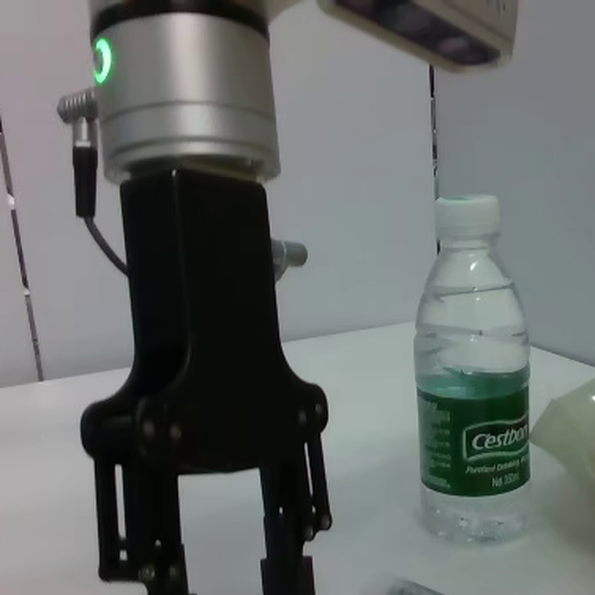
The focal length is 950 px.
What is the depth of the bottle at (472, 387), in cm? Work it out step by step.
True size: about 17.6 cm
Edges: (472, 196), (472, 542)
Size in pixels = 542 - 196 = 346 px
Distance from the camera = focal length * true size / size in pixels = 950 * 17.6 / 346 = 48.3 cm
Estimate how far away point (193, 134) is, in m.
0.307
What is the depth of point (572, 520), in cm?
52.6
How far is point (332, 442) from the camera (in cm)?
66.3
